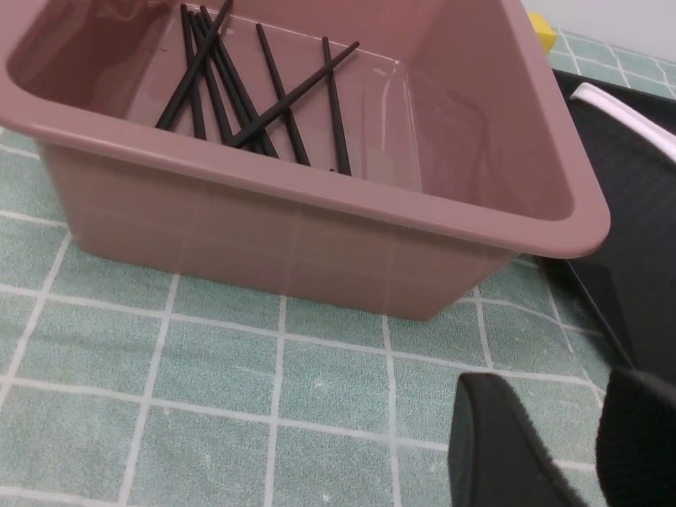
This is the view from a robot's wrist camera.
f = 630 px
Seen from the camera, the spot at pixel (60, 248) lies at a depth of 30 centimeters.
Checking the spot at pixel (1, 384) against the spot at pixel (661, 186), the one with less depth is the spot at pixel (1, 384).
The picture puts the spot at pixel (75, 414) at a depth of 25 centimeters.
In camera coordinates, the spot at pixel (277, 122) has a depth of 40 centimeters.
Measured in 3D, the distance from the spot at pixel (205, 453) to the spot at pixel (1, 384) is 8 centimeters.
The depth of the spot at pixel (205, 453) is 25 centimeters.
